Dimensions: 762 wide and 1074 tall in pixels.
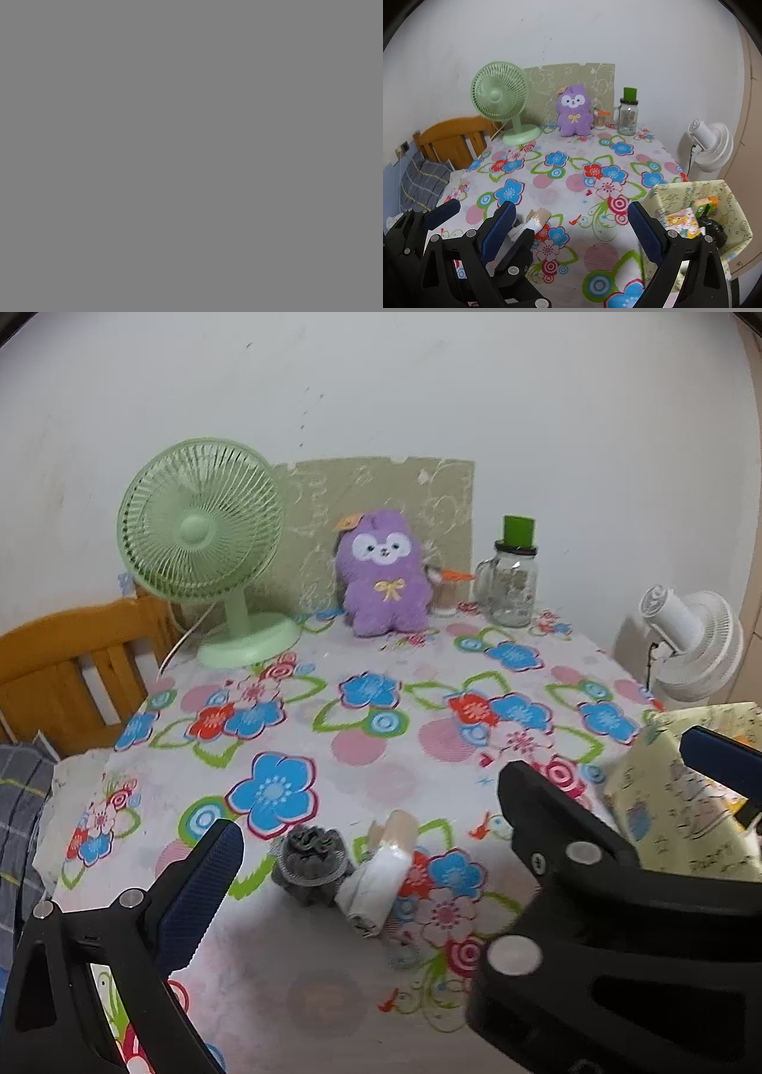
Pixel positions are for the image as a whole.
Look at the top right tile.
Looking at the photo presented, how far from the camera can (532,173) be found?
389 mm

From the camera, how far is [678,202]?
202 millimetres

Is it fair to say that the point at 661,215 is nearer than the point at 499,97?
Yes

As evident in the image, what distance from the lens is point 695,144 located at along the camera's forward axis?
54.4 cm

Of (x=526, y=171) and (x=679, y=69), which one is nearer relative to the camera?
(x=526, y=171)

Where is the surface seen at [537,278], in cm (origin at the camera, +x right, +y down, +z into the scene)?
(-5.4, 18.5, 17.3)

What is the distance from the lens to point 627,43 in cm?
43.2

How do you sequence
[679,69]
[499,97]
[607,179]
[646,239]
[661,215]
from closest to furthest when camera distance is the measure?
[646,239], [661,215], [607,179], [499,97], [679,69]

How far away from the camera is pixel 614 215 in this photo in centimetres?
26.8

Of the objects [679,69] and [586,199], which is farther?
[679,69]

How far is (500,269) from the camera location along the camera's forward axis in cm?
6.3

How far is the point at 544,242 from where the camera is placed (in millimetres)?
230

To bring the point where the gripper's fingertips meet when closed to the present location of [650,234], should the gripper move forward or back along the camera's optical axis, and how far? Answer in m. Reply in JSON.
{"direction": "back", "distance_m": 0.057}

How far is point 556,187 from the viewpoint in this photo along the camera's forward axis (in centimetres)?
34.1

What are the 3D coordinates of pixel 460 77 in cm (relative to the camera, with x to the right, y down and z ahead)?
(-58.8, -45.1, 50.6)

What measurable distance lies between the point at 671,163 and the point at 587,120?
0.337 metres

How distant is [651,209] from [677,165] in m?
0.304

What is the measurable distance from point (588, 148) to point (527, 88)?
279 millimetres

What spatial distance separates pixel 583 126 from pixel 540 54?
372mm

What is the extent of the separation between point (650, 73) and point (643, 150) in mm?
384

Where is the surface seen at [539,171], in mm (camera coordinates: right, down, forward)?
(-87, 25, 394)

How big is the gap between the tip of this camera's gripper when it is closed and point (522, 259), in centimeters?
6.8

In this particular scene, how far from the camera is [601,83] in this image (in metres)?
0.559

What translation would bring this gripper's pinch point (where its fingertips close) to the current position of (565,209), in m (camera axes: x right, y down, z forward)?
(-0.012, 0.060, 0.158)

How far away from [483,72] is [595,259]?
1.862ft

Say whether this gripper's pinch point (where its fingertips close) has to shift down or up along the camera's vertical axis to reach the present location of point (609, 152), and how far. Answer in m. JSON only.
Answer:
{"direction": "up", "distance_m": 0.066}

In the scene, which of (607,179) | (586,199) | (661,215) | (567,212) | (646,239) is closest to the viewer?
(646,239)
